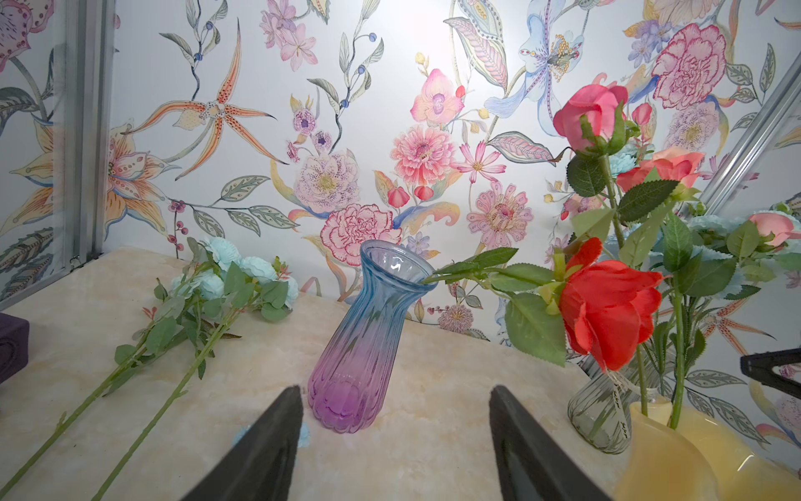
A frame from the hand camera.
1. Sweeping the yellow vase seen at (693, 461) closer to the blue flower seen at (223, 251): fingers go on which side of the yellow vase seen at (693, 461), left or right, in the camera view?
right
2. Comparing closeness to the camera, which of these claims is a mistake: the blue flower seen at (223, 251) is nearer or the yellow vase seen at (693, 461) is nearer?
the blue flower is nearer
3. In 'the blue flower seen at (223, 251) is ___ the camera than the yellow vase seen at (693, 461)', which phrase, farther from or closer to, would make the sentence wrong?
closer to
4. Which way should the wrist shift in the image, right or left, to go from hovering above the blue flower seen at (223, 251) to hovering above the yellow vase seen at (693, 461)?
right
